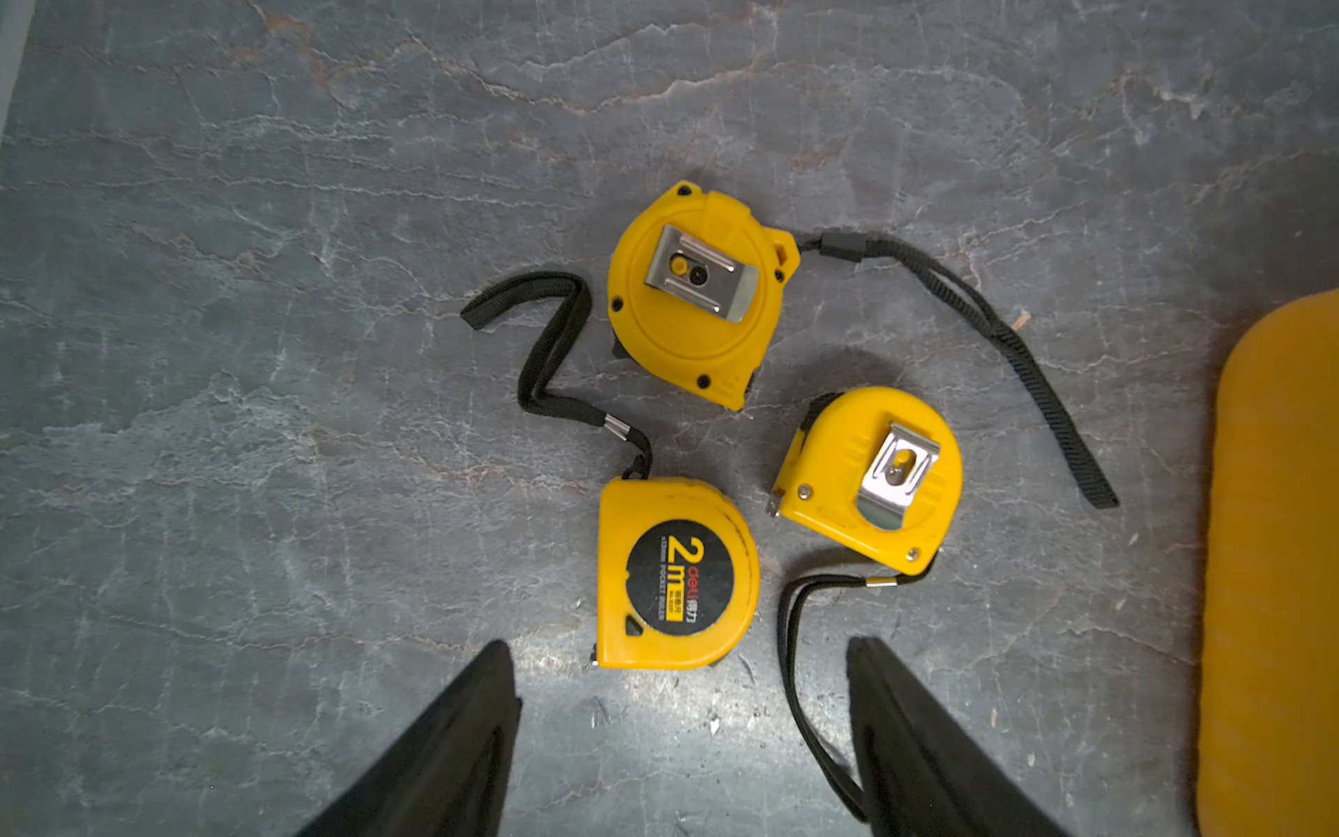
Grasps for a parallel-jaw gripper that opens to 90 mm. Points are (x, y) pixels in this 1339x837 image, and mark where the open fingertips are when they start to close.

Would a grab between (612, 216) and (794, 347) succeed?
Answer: Yes

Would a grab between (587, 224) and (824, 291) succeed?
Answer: Yes

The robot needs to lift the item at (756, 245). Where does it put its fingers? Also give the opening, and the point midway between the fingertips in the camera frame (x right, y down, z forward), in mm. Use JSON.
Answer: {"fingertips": [[589, 252], [794, 343]], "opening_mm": 81, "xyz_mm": [6, -37, 171]}

